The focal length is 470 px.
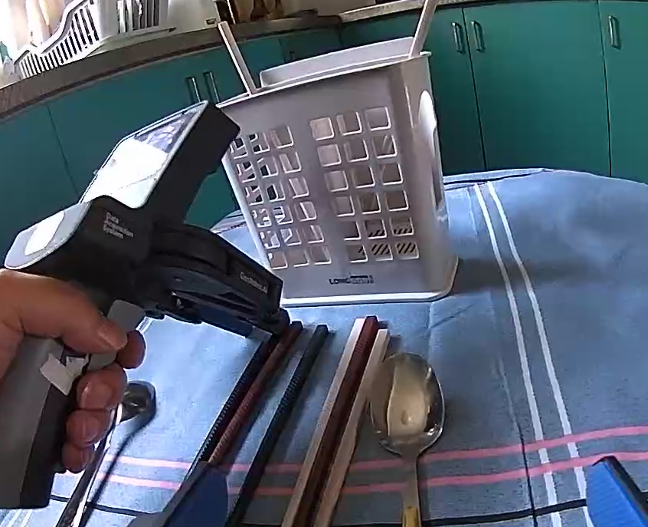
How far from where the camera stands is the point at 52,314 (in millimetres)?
170

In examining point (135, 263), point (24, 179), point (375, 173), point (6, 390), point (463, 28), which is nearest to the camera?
point (6, 390)

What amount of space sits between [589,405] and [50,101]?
811mm

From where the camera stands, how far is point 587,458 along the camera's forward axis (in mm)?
164

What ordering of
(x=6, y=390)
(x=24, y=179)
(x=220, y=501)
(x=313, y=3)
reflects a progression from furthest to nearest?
(x=313, y=3) → (x=24, y=179) → (x=6, y=390) → (x=220, y=501)

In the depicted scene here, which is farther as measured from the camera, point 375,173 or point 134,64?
point 134,64

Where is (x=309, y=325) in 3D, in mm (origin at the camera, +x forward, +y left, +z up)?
(328, 11, -43)

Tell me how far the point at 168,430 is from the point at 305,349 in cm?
10.3

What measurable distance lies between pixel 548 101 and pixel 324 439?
4.658 feet

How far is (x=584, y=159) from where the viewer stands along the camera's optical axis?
1.34m

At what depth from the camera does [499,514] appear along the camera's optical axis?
0.16 metres

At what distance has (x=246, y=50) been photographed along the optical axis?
1089mm

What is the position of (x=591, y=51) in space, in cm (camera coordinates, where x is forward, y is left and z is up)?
(116.2, -76.2, 68.3)

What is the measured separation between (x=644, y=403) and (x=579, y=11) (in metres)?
1.39

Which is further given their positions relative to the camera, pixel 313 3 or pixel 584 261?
pixel 313 3

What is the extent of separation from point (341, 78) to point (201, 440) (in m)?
0.22

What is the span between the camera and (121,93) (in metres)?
0.78

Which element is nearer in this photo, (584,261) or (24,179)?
(584,261)

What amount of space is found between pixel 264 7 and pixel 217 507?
6.297 feet

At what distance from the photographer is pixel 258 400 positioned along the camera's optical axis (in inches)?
10.61

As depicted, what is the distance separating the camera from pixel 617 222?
0.33 meters

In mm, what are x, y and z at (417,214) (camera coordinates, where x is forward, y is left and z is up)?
(284, -56, 31)

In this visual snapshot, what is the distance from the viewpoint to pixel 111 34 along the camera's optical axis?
830 mm
